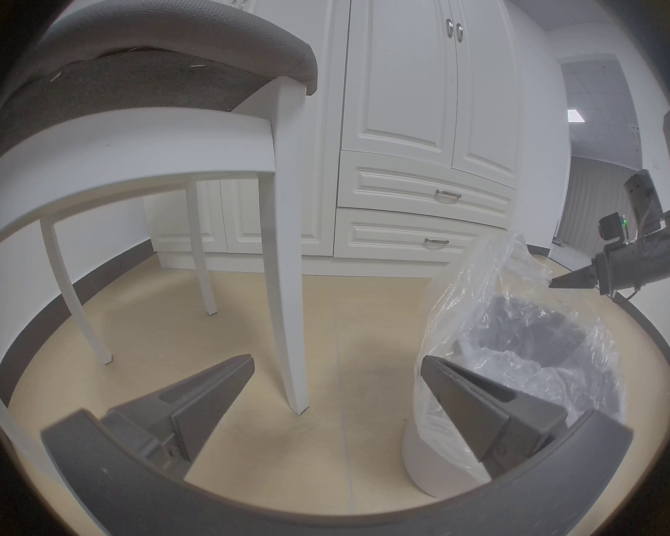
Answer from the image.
Input: How far is the point at (375, 202) from where the picture was taken?
Output: ~23.3 in
Input: Estimate the real-world distance between the point at (379, 302) and the point at (219, 255).
Output: ~24.7 in
Input: What's the range from the camera to the point at (379, 302)?
Output: ~23.1 in
Input: How much distance separates the camera from the point at (204, 239)?
Output: ~24.5 in
Input: how about the point at (406, 233), is it farther than 20 in from the camera
Output: yep
Input: The point at (350, 153) vs the point at (219, 255), which is nearer the lens?
Output: the point at (350, 153)
Input: what depth is the point at (308, 331) at
Output: ~17.8 in
Input: how far between the point at (204, 239) and the point at (308, 331)
Output: ~21.4 in
